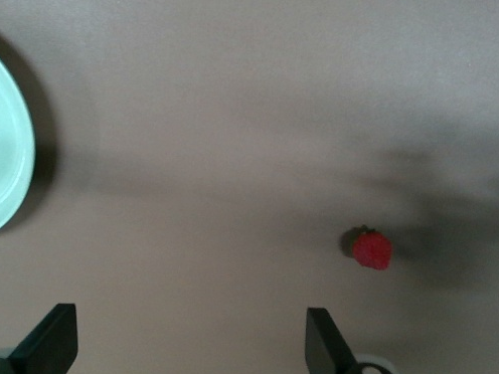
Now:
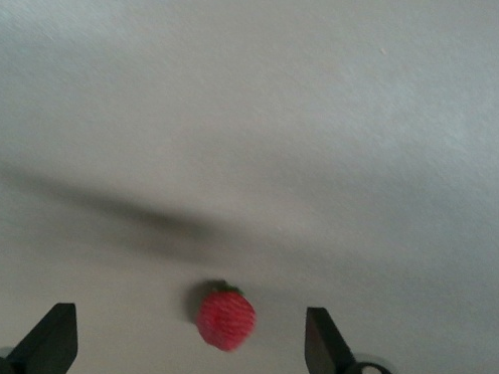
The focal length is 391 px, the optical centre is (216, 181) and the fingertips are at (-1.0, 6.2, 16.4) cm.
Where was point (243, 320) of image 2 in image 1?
[386, 249]
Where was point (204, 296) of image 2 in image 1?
[355, 237]
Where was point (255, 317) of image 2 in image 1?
[388, 249]
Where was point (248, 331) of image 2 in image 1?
[390, 256]
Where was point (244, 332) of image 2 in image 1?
[388, 257]
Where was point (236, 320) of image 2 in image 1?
[382, 250]
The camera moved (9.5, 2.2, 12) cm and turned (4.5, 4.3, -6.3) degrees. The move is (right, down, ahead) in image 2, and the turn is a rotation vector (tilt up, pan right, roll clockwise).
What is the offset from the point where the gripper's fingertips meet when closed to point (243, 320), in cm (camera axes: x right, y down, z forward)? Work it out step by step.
Match in image 1: (386, 249)
Lens distortion: small
Without the rotation = (386, 249) rotated by (-4.5, -4.3, 6.3) degrees = (345, 295)
Shift in x = 345 - 243 = 102 px
Pixels from centre = 345 - 216 = 129 px
Depth = (focal length * move right - pixels from centre * move ahead) / shift = (391 * 9.5 - 129 * 12) / 102 = (3714.5 - 1548) / 102 = 2166.5 / 102 = 21.2 cm
Right of the camera = (x - centre x) * depth / focal length = (243 - 216) * 21.2 / 391 = 1.5 cm
Down from the camera = (y - centre y) * depth / focal length = (320 - 181) * 21.2 / 391 = 7.5 cm
Offset = (right, down, depth) - fingertips = (1.5, 7.5, 21.2) - (-1.0, 6.2, 16.4) = (2.5, 1.3, 4.8) cm
If I closed now, would that point be between the fingertips? no
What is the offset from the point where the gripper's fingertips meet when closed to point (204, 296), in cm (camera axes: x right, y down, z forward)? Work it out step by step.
Match in image 1: (355, 237)
Lens distortion: small
Without the rotation = (355, 237) rotated by (-4.5, -4.3, 6.3) degrees = (316, 280)
Shift in x = 316 - 204 = 112 px
Pixels from centre = 316 - 216 = 100 px
Depth = (focal length * move right - pixels from centre * move ahead) / shift = (391 * 9.5 - 100 * 12) / 112 = (3714.5 - 1200) / 112 = 2514.5 / 112 = 22.5 cm
Right of the camera = (x - centre x) * depth / focal length = (204 - 216) * 22.5 / 391 = -0.7 cm
Down from the camera = (y - centre y) * depth / focal length = (296 - 181) * 22.5 / 391 = 6.6 cm
Offset = (right, down, depth) - fingertips = (-0.7, 6.6, 22.5) - (-1.0, 6.2, 16.4) = (0.3, 0.4, 6.1) cm
If I closed now, would that point be between the fingertips? no
